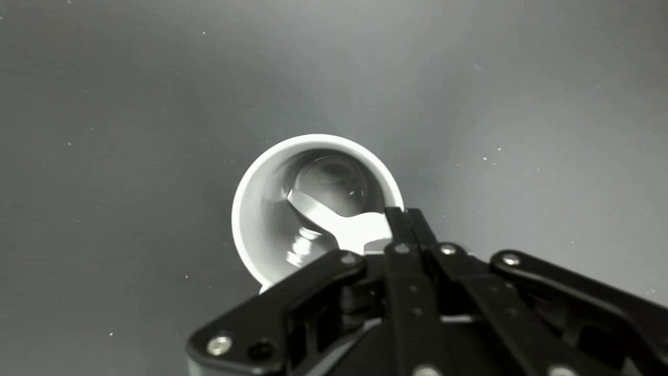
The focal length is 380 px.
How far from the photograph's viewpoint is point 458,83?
298mm

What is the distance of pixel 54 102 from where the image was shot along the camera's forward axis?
316mm

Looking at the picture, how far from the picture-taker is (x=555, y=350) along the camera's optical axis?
7.5 cm

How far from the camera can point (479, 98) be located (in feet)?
0.979

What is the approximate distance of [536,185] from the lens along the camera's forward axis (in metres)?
0.305

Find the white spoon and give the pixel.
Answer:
[340, 224]

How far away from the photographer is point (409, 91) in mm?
300

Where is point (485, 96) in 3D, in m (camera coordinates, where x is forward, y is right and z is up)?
(0.298, 0.116, 0.072)

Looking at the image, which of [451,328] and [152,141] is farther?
[152,141]

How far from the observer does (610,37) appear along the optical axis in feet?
0.943

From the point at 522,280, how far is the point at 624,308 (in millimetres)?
24

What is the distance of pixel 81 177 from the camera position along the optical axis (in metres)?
0.324

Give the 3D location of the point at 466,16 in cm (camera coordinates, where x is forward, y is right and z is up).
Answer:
(29.1, 9.9, 13.2)

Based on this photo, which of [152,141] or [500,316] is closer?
[500,316]

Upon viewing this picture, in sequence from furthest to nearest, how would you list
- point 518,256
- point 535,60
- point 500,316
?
point 535,60 → point 518,256 → point 500,316

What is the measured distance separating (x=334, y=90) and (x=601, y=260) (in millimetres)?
255

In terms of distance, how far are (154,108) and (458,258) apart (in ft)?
0.923

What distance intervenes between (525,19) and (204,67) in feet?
0.823
